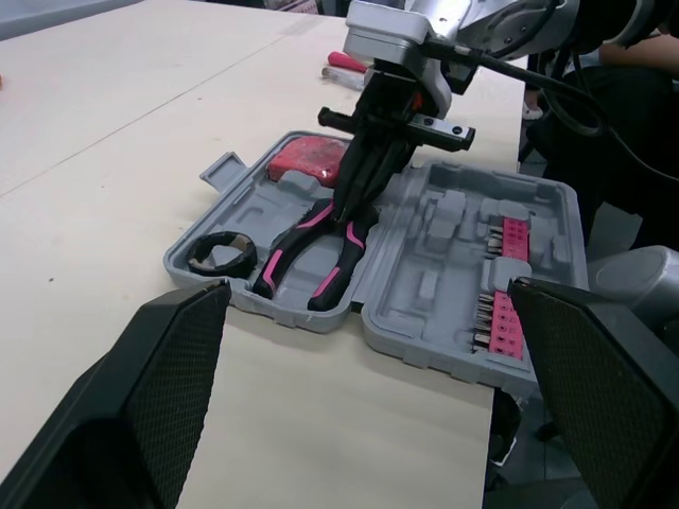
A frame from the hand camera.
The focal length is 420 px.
Guess how far point (138, 213) is from the lens.
(A) 46.8 cm
(B) 67.5 cm
(C) 32.5 cm
Answer:
C
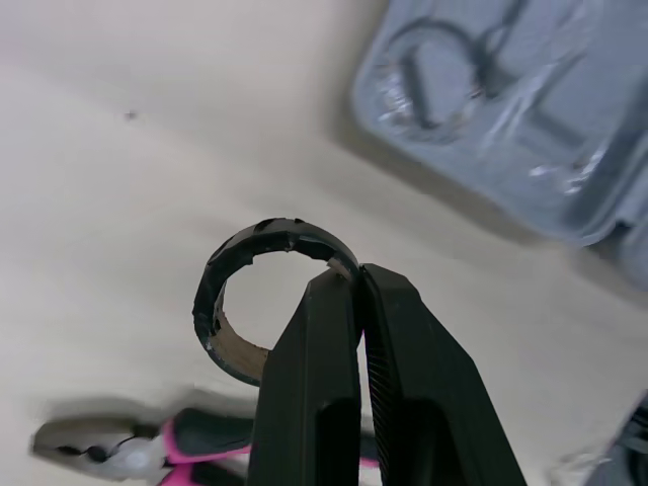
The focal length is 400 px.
Guess how far point (128, 458) is from the lens.
(A) 11.1 cm
(B) 19.2 cm
Answer:
B
